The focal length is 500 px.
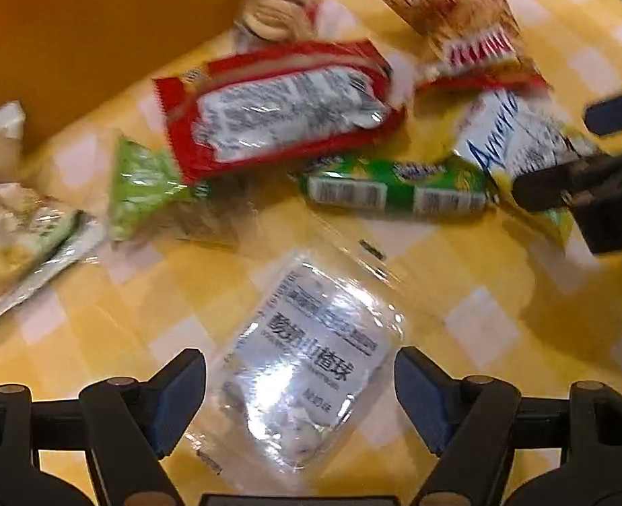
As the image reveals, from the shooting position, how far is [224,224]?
0.22 metres

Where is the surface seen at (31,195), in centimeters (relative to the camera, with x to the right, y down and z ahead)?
(-13.7, -2.8, 21.9)

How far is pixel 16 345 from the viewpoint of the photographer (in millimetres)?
216

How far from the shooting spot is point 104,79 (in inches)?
10.04

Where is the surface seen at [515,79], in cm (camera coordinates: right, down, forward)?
(10.7, -9.0, 23.7)

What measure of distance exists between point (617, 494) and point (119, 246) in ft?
0.75

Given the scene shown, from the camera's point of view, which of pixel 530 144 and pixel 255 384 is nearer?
pixel 255 384

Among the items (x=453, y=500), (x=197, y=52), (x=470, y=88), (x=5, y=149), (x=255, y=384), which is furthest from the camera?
(x=197, y=52)

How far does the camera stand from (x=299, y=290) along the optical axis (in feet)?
0.66

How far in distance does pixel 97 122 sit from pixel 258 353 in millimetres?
169

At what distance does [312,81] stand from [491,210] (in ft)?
0.34

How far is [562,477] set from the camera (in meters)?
0.06

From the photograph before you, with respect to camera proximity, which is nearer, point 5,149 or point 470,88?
point 5,149

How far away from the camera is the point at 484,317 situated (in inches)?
8.27

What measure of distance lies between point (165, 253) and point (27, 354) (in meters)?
0.09

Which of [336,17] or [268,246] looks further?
[336,17]

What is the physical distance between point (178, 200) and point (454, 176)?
120mm

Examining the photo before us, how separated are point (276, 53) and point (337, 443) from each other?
181mm

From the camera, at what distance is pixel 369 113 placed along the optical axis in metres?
0.22

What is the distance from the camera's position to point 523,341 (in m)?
0.20

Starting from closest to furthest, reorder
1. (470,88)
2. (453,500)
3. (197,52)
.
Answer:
(453,500)
(470,88)
(197,52)

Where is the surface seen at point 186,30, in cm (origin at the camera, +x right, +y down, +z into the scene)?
(-7.1, -12.7, 26.3)

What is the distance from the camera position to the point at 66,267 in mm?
232
